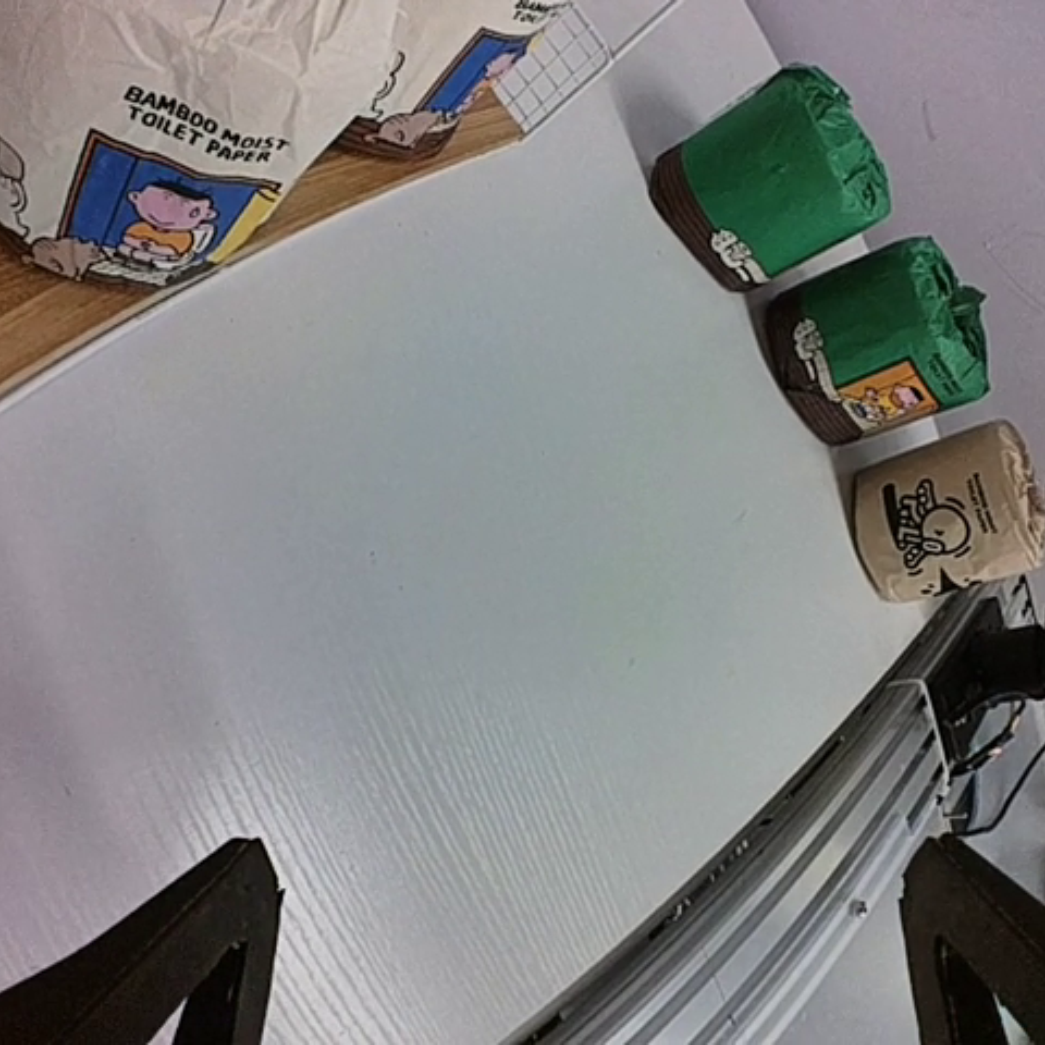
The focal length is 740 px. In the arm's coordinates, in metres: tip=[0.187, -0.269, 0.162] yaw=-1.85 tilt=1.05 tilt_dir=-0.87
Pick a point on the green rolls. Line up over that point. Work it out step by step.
Green rolls: pixel (778, 175)
Spot straight below the gripper: (242, 810)
Error right in the picture ~ 0.205 m
Error up in the picture ~ 0.331 m
Picture right, in the arm's axes = (cos(yaw), sin(yaw)) = (cos(-1.85), sin(-1.85)) = (-0.276, -0.961)
Picture up, in the arm's axes = (-sin(yaw), cos(yaw)) = (0.961, -0.276)
Move = error right * picture right + error up * picture up = 0.205 * (-0.276, -0.961) + 0.331 * (0.961, -0.276) = (0.262, -0.288) m
Goal = tip + move = (0.187, -0.269) + (0.262, -0.288) = (0.449, -0.557) m
Length of the move = sqrt(0.262**2 + (-0.288)**2) = 0.389 m
Lined up before the move (within 0.02 m)? 0.389 >= 0.02, so no
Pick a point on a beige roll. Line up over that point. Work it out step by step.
Beige roll: pixel (952, 512)
Spot straight below the gripper: (242, 810)
Error right in the picture ~ 0.384 m
Error up in the picture ~ 0.173 m
Picture right, in the arm's axes = (cos(yaw), sin(yaw)) = (cos(-1.85), sin(-1.85)) = (-0.276, -0.961)
Picture up, in the arm's axes = (-sin(yaw), cos(yaw)) = (0.961, -0.276)
Move = error right * picture right + error up * picture up = 0.384 * (-0.276, -0.961) + 0.173 * (0.961, -0.276) = (0.060, -0.417) m
Goal = tip + move = (0.187, -0.269) + (0.060, -0.417) = (0.247, -0.686) m
Length of the move = sqrt(0.060**2 + (-0.417)**2) = 0.421 m
Lined up before the move (within 0.02 m)? 0.421 >= 0.02, so no
